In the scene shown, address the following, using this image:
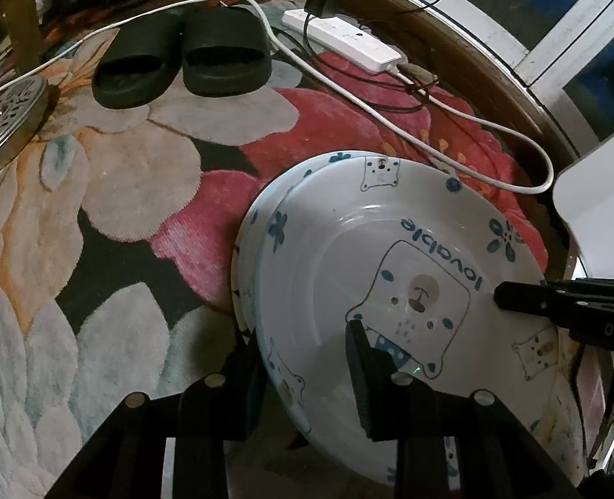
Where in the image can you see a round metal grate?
[5,121]

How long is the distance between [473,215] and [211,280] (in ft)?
0.606

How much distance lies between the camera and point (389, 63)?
1.047 feet

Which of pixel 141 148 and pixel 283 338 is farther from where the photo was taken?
pixel 141 148

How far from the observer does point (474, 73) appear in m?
0.349

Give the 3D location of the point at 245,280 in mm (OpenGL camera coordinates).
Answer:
(-32, -16, -138)

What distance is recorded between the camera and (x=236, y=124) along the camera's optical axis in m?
0.231

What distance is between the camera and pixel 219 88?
0.227 meters

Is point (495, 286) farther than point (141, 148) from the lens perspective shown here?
No

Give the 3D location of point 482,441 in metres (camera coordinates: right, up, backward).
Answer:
(0.044, -0.048, -0.045)

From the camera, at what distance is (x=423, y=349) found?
0.133 m

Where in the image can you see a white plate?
(404, 247)

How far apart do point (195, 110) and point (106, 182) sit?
108 mm

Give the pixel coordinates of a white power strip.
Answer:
(346, 41)

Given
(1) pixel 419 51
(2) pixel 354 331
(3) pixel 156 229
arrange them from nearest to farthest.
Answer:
(2) pixel 354 331
(3) pixel 156 229
(1) pixel 419 51

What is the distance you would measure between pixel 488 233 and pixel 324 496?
0.220 meters

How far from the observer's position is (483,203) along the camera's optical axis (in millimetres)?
161

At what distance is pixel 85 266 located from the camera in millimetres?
154

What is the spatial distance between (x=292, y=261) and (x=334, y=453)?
0.085 meters

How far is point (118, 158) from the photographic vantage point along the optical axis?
0.189m
